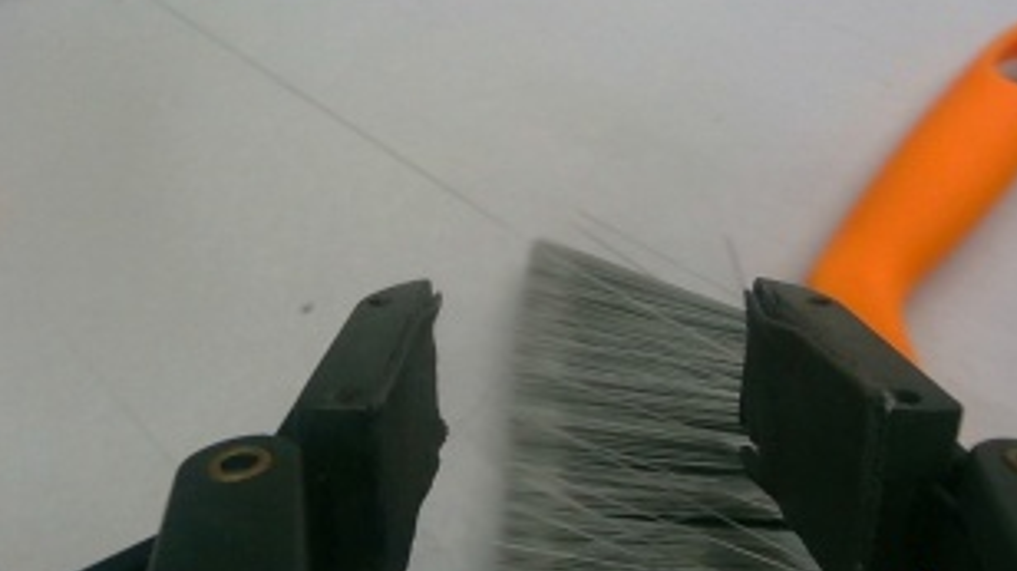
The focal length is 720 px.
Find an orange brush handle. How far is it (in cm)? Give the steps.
Position in the image: (962, 156)
Endpoints: (910, 132), (1002, 190)
Span in pixels = √((1002 - 910)² + (190 - 132)²) = 109 px
Real span ≈ 2.5 cm
Distance from the camera = focal length × real span / span in pixels = 720 × 2.5 / 109 = 16.5 cm
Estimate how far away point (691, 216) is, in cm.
17.6
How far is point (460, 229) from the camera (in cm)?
18.2
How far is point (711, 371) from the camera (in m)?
0.154
